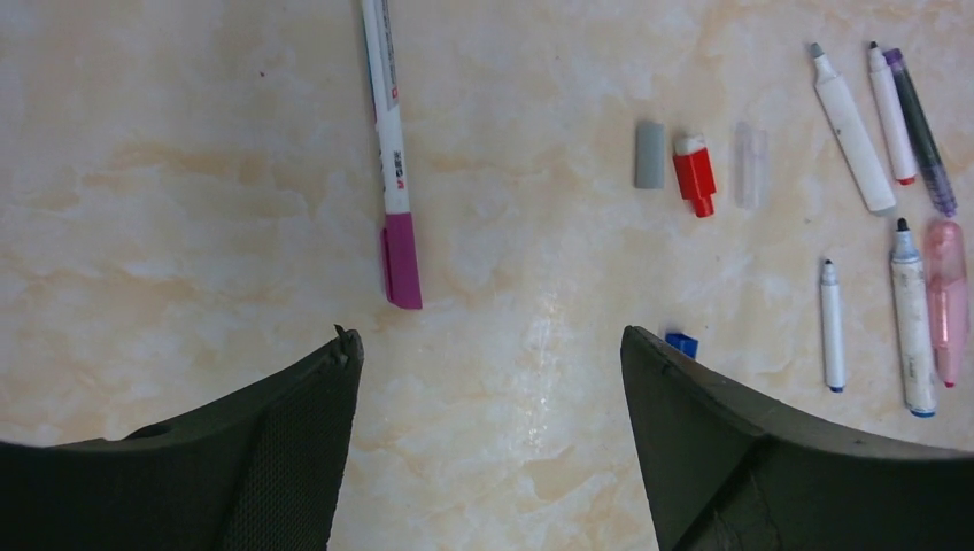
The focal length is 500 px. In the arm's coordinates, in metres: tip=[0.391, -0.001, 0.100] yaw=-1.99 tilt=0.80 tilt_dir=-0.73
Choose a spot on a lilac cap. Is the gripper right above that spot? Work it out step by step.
Lilac cap: at (400, 263)
Where the gripper would land: (441, 298)
Gap right in the image ≈ -0.020 m
Gap up in the image ≈ 0.017 m
Image right, in the arm's axes = (cos(yaw), sin(yaw)) = (cos(-1.99), sin(-1.99)) = (-0.407, -0.913)
Image up, in the arm's axes = (-sin(yaw), cos(yaw)) = (0.913, -0.407)
Move = gap right × image right + gap up × image up = -0.020 × (-0.407, -0.913) + 0.017 × (0.913, -0.407) = (0.024, 0.011) m
New position = tip + move = (0.391, -0.001) + (0.024, 0.011) = (0.415, 0.010) m
Length of the move = √(0.024² + 0.011²) = 0.026 m
Lined up (within 0.02 m)? 0.026 ≥ 0.02, so no
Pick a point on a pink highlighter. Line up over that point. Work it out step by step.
Pink highlighter: at (944, 238)
Where the gripper would land: (441, 298)
Gap right in the image ≈ 0.314 m
Gap up in the image ≈ 0.025 m
Image right, in the arm's axes = (cos(yaw), sin(yaw)) = (cos(-1.99), sin(-1.99)) = (-0.407, -0.913)
Image up, in the arm's axes = (-sin(yaw), cos(yaw)) = (0.913, -0.407)
Move = gap right × image right + gap up × image up = 0.314 × (-0.407, -0.913) + 0.025 × (0.913, -0.407) = (-0.105, -0.297) m
New position = tip + move = (0.391, -0.001) + (-0.105, -0.297) = (0.286, -0.298) m
Length of the move = √((-0.105)² + (-0.297)²) = 0.315 m
Already lined up (within 0.02 m)? 0.315 ≥ 0.02, so no
